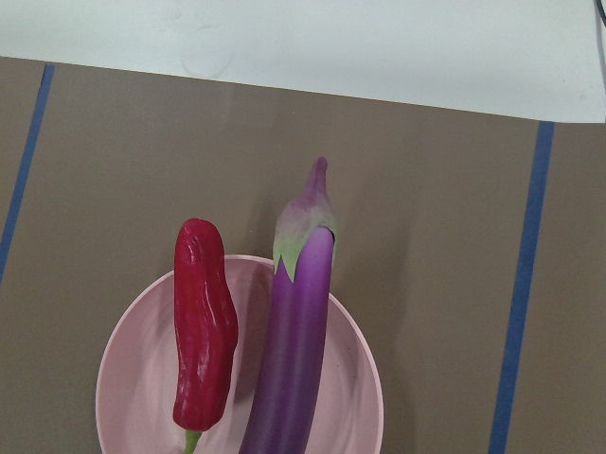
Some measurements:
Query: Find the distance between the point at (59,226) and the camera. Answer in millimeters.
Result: 365 millimeters
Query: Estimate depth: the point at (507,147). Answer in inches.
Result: 12.0 inches
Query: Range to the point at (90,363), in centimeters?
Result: 34.7 centimeters
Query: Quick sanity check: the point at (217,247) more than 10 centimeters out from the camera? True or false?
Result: true
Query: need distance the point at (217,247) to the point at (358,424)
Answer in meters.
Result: 0.150 meters
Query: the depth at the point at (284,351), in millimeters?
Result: 266 millimeters
